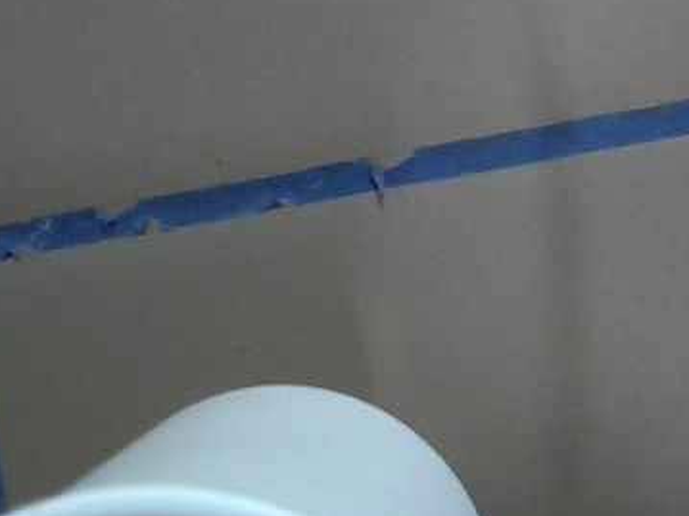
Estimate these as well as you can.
Query: The point at (682,64) — depth?
A) 9 in B) 18 in
Result: A
Query: I want to know how far the point at (183,158) is from the camera.
A) 10 in B) 16 in C) 4 in D) 6 in
Result: A
Query: Estimate depth: the point at (534,71).
A) 3 in B) 5 in C) 9 in D) 2 in
Result: C
Query: distance from the point at (534,71) to the point at (636,39)? Report lengths in inches. Roughly is fine.
Result: 1 in.
Query: What is the depth value of the point at (676,338)?
A) 5 in B) 1 in C) 2 in D) 10 in
Result: D
